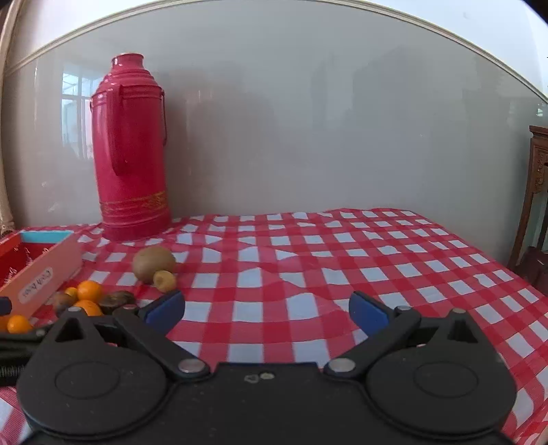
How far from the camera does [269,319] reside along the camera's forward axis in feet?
0.806

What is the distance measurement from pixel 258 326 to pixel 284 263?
124mm

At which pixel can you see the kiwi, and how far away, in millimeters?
(153, 263), 294 millimeters

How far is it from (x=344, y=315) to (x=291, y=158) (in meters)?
0.403

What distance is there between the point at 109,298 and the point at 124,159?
0.836 ft

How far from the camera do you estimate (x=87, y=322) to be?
0.220 ft

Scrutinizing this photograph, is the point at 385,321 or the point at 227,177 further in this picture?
the point at 227,177

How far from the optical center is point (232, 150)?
0.540 m

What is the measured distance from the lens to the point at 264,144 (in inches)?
21.28

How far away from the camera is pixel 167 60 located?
0.454m

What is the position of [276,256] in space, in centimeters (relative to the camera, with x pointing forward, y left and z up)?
(36.5, -1.2, -3.6)

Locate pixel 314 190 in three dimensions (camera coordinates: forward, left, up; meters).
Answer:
(0.581, -0.109, 0.095)

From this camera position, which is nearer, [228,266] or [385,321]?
[385,321]

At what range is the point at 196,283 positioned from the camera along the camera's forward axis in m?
0.307

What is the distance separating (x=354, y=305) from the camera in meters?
0.123

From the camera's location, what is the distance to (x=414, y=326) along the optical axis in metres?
0.074

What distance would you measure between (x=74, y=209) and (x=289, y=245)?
58.8 centimetres

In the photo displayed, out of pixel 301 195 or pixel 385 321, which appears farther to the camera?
pixel 301 195

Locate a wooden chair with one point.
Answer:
(539, 171)
